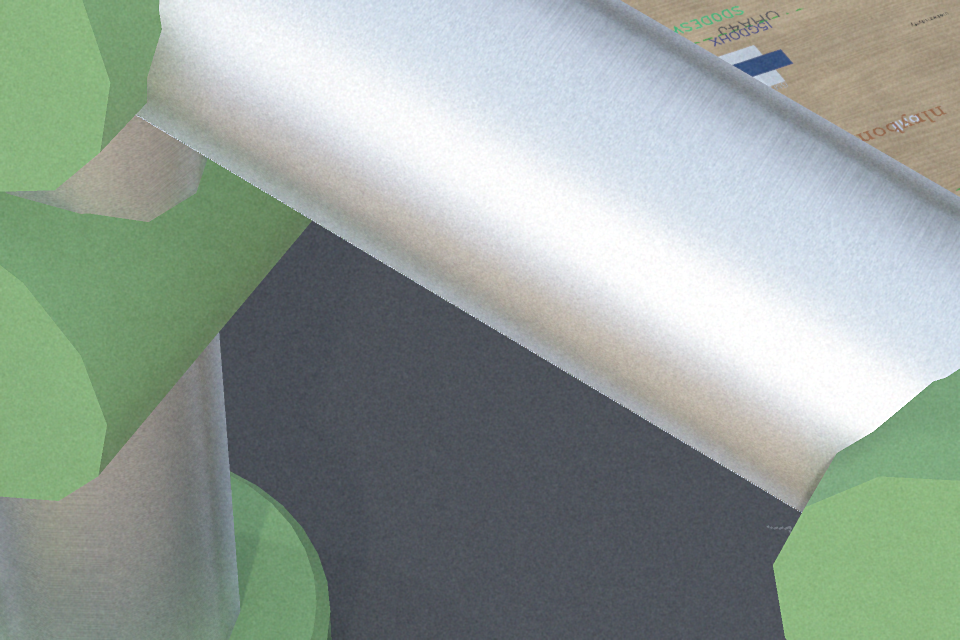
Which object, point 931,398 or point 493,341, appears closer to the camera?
point 931,398

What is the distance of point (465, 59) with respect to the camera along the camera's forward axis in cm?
54.0

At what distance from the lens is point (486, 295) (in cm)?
55.5

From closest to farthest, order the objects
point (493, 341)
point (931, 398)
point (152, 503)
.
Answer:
point (931, 398) < point (152, 503) < point (493, 341)

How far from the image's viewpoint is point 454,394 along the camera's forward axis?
2.946 feet

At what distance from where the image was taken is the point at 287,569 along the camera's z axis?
2.627 feet

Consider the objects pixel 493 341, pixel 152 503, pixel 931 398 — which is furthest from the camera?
pixel 493 341

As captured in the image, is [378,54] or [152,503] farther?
[152,503]

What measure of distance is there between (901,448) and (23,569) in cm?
29.7

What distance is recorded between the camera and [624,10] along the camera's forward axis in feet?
1.845

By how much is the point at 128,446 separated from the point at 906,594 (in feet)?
0.777

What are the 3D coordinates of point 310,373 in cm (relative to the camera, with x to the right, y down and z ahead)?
(-5.8, 1.8, 90.3)

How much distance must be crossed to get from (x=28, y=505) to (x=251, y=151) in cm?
17.8

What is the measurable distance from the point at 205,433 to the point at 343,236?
0.155 metres

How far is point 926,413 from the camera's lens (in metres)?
0.520

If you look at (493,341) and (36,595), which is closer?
(36,595)

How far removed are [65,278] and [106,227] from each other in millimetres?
18

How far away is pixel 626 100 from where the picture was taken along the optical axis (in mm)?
539

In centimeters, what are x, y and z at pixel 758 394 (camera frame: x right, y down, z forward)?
(5.7, 1.5, 53.7)

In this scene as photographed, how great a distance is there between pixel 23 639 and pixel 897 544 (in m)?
0.315

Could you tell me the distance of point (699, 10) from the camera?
2069mm

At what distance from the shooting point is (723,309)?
534mm

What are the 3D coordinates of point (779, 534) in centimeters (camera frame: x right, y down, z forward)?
(9.7, 7.0, 85.9)
